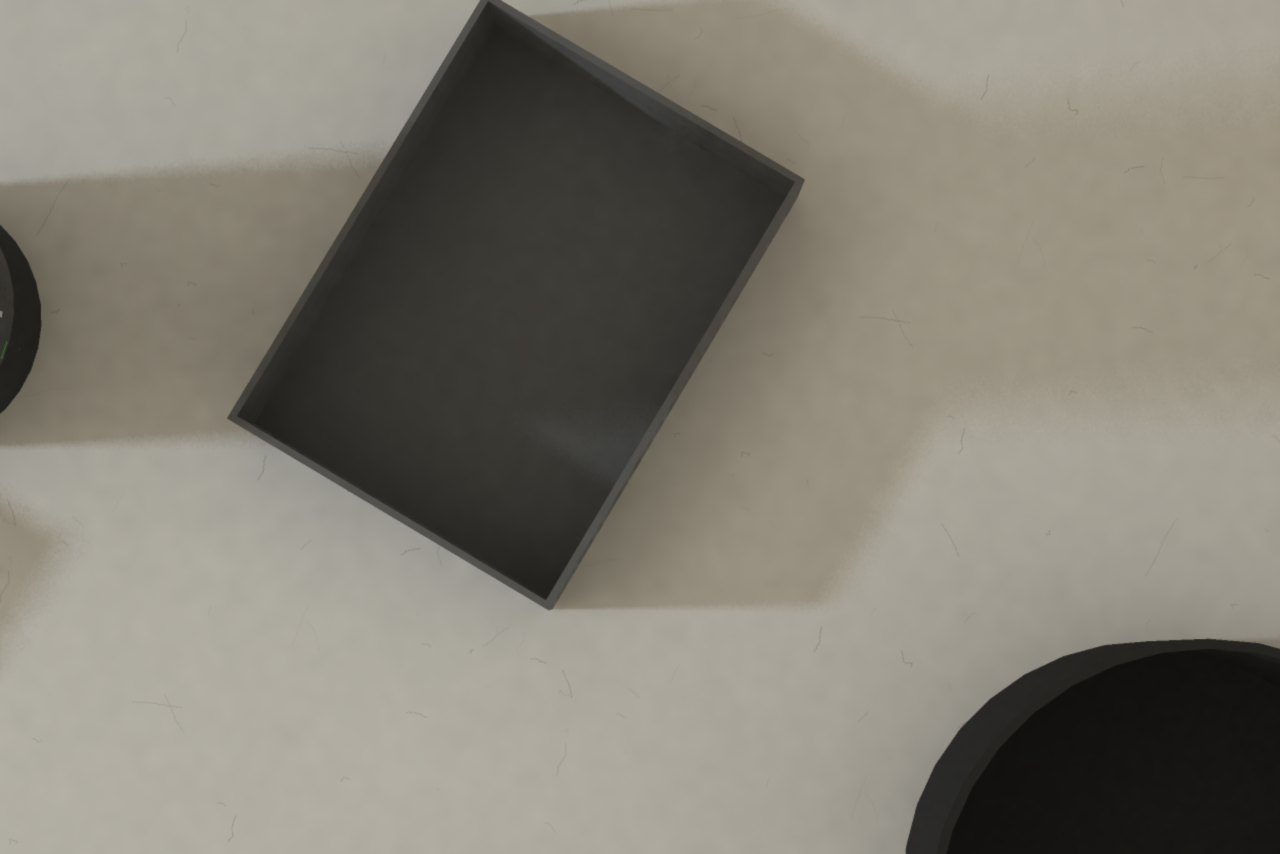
the tray @ [517, 301] camera range: 34.9 inches
measured depth of the spot at [573, 545]: 34.7 inches
the spot at [604, 842] distance to camera: 34.6 inches
true distance the tray @ [517, 301] to the spot at [490, 806]: 6.6 inches
